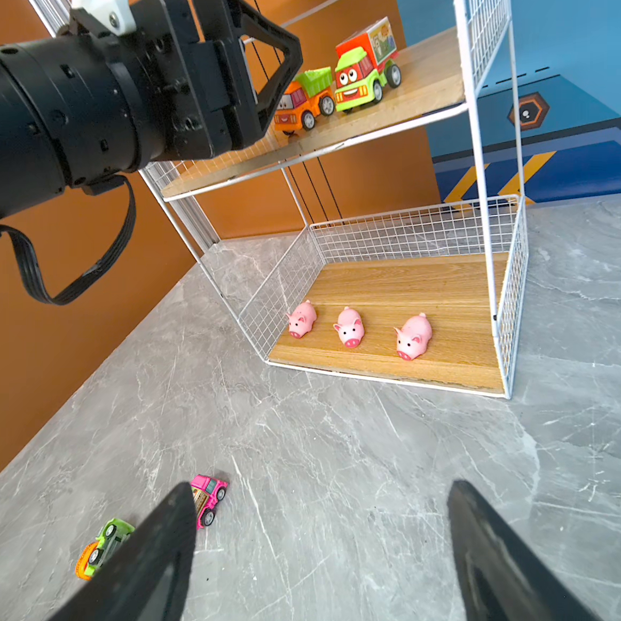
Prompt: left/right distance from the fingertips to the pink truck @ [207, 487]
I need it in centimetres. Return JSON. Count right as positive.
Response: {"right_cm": -11}

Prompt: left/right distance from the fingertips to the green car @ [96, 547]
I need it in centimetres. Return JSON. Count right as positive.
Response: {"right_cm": -22}

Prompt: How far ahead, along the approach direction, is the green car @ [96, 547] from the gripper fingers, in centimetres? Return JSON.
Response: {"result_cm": 15}

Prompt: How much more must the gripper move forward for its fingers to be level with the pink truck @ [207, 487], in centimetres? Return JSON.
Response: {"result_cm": 18}

